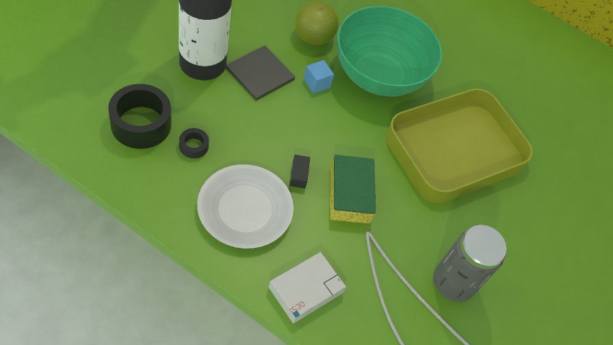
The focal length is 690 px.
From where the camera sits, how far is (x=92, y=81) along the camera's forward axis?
4.014 feet

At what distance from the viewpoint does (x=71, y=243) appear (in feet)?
5.601

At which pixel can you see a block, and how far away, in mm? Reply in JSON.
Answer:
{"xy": [300, 171], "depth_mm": 1158}

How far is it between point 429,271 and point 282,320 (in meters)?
0.259

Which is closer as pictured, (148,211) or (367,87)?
(148,211)

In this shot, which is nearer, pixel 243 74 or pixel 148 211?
pixel 148 211

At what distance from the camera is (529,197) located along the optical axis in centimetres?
123.5

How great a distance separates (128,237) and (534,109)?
40.26 inches

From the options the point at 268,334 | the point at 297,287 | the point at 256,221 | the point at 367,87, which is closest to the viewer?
the point at 297,287

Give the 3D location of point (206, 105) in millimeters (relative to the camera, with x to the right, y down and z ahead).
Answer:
(-180, -121, 1234)

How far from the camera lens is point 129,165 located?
1143 mm

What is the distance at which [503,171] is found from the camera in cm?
121.0

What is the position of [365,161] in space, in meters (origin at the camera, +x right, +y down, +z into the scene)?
(0.101, -0.018, 1.172)

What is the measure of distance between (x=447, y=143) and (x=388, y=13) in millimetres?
282

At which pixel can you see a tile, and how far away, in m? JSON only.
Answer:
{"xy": [260, 72], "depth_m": 1.282}

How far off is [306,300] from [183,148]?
0.335 meters

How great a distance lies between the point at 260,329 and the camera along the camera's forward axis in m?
1.664

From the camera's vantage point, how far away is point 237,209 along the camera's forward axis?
1.126m

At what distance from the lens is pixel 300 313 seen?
1.021 meters

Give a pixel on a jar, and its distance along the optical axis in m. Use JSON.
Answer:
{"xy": [470, 263], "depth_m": 1.001}
